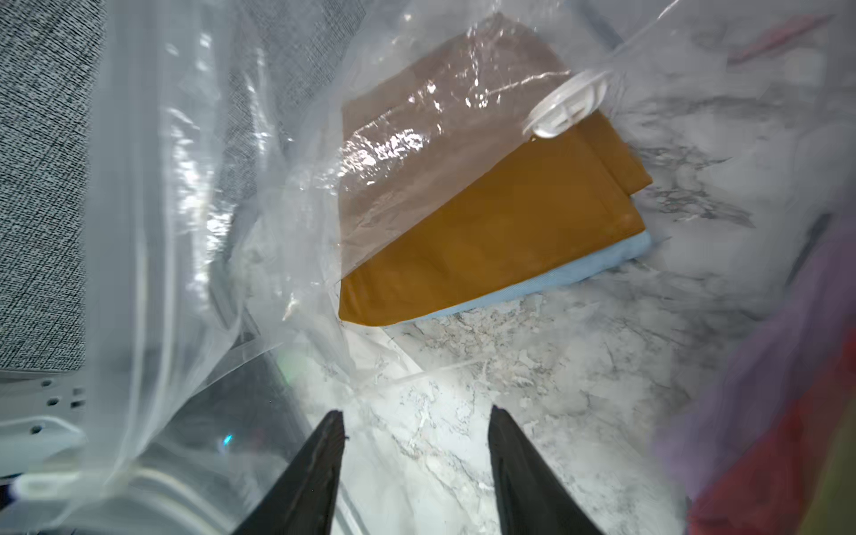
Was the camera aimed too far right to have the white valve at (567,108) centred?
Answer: no
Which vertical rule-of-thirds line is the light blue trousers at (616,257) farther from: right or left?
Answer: left
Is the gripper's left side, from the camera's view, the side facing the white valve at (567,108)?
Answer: no
